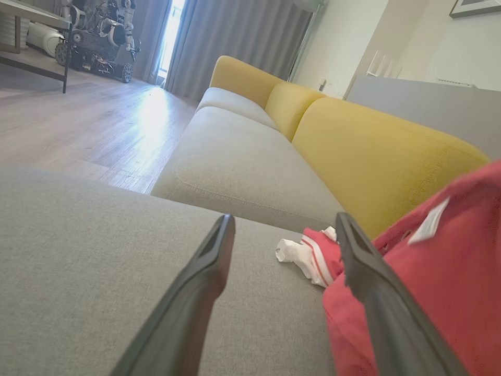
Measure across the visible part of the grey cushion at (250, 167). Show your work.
Real span: about 51.0 cm
Edge pixels: (175, 149), (326, 187)
Span in the image = sqrt((326 - 175)^2 + (187 - 149)^2) = 156 px
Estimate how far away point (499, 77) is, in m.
1.09
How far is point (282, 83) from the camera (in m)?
2.49
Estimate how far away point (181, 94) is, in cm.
334.9
